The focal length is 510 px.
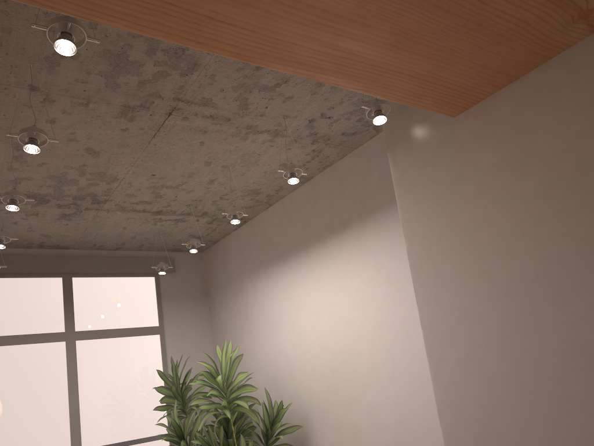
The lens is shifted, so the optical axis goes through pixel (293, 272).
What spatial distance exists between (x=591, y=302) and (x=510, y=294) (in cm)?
34

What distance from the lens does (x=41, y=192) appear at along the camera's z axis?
13.4ft

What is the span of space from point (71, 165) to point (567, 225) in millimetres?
3217

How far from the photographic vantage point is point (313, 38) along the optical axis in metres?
1.74

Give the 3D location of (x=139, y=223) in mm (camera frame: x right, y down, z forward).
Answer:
(-1539, -489, 5127)

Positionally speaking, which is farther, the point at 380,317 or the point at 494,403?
the point at 380,317

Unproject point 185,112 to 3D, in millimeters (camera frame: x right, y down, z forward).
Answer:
(-678, -1008, 3220)

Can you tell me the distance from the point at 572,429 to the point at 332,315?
249 centimetres

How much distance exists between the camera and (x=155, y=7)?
150 cm

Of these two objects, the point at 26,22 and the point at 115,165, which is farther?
the point at 115,165

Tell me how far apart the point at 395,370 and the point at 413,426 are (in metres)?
0.41

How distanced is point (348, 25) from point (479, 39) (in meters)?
0.53

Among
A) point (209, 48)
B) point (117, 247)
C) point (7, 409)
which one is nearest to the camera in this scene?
point (209, 48)

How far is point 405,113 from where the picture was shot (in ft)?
8.97

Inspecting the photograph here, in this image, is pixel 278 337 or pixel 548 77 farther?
pixel 278 337

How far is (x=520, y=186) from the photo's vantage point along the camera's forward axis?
2.20m

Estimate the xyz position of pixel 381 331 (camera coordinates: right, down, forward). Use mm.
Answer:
(673, 444, 3888)

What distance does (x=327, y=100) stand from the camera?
3.33 meters

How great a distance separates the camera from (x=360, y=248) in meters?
4.08

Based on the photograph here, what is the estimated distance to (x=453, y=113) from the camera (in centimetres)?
243

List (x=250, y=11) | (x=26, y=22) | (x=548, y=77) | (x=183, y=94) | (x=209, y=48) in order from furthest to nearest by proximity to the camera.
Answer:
(x=183, y=94) > (x=26, y=22) > (x=548, y=77) > (x=209, y=48) > (x=250, y=11)

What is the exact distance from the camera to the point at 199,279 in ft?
21.0

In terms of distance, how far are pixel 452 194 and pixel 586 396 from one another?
1.06 metres
